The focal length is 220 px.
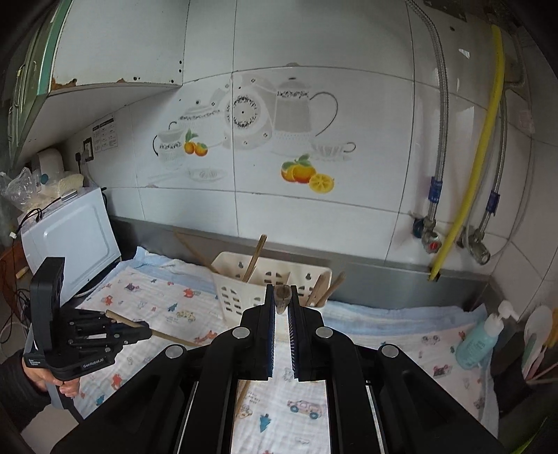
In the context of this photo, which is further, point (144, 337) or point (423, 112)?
point (423, 112)

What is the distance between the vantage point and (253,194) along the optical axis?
0.430 metres

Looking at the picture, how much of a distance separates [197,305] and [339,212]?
1.194 ft

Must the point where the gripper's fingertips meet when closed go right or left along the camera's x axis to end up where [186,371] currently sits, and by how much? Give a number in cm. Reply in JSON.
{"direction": "left", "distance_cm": 3.4}

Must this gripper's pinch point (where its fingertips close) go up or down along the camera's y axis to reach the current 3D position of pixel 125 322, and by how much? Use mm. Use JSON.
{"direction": "down", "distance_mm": 71}

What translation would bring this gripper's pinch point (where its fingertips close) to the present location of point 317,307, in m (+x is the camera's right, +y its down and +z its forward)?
(0.059, 0.072, 0.188)

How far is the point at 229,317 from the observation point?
1.294 feet

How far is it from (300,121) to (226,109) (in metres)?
0.147

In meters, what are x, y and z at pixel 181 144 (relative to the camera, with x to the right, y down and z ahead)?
(-0.218, -0.210, 0.415)

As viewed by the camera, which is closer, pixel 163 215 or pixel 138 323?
pixel 138 323

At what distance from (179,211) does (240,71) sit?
36.4 centimetres

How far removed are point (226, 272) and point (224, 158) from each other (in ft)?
0.744

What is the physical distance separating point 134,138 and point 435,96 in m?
0.692

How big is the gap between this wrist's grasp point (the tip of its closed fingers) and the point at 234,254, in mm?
262

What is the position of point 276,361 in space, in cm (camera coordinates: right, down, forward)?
(-0.4, 21.9, 33.4)

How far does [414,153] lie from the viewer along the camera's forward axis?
299 millimetres

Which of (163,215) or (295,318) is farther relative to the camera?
(163,215)

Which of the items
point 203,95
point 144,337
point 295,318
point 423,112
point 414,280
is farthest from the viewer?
point 414,280

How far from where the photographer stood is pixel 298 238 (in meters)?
0.449

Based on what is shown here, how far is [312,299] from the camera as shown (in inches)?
13.09

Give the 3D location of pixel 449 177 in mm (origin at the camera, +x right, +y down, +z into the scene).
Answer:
(316, -111, 292)

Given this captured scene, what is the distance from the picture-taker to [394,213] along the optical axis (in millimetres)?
362

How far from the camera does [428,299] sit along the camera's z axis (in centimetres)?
39.3

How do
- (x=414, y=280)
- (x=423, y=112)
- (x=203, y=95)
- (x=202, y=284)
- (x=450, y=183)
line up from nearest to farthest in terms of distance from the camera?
(x=423, y=112)
(x=450, y=183)
(x=203, y=95)
(x=414, y=280)
(x=202, y=284)

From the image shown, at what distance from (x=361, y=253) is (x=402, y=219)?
11.2cm

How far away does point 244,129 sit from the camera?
36.8 centimetres

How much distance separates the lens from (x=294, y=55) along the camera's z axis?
0.898ft
